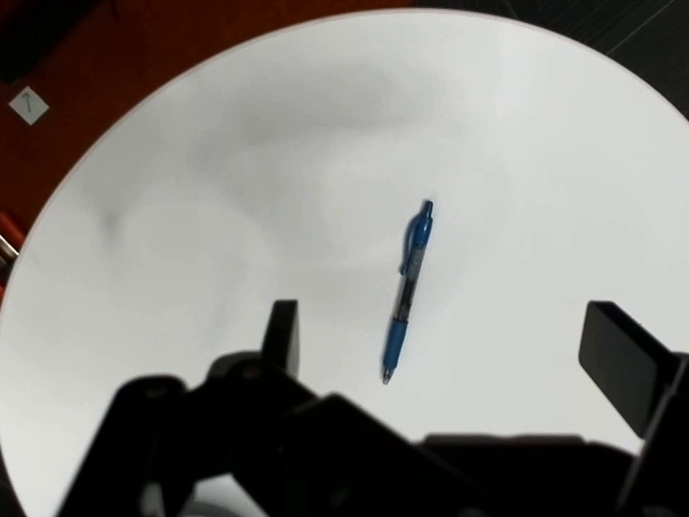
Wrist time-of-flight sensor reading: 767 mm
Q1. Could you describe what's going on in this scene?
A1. A blue pen with a clear barrel lies on a round white table, seen from above. Dark gripper jaws reach in from the bottom and right of the view. Beyond the table's edge there is a reddish-brown surface at the upper left, with a small white square marked in dark ink, and a dark surface at the upper right.

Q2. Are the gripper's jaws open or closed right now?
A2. The jaws are open, with a wide gap between them.

Q3. Estimate the camera's range to the pen located at (406, 294). Tell me briefly.
A3. 0.378 m from the camera.

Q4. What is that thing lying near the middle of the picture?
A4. A blue pen

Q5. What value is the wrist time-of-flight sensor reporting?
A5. The wrist time-of-flight sensor is reporting 767 mm.

